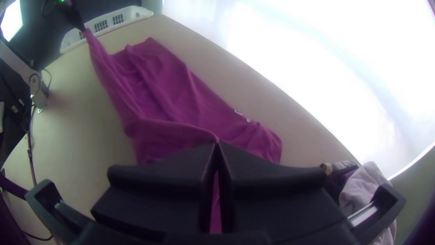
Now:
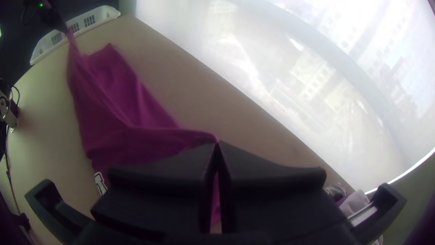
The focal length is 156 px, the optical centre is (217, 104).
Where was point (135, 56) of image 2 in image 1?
[179, 50]
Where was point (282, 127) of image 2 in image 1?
[307, 111]
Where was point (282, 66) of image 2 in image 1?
[303, 64]
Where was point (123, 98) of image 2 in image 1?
[175, 81]
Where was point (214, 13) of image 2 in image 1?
[243, 17]
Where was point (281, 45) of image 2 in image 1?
[302, 45]
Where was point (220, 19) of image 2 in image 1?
[248, 22]
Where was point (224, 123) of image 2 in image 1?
[263, 105]
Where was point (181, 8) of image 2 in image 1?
[210, 11]
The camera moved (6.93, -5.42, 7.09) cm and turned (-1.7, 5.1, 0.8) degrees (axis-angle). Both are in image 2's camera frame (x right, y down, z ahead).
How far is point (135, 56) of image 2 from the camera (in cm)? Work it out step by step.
In image 1: (179, 50)
Lens distortion: too large to triangulate
Estimated depth ≈ 41.1 cm
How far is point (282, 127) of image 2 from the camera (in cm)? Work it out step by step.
In image 1: (307, 111)
Lens distortion: too large to triangulate
Estimated depth ≈ 36.9 cm
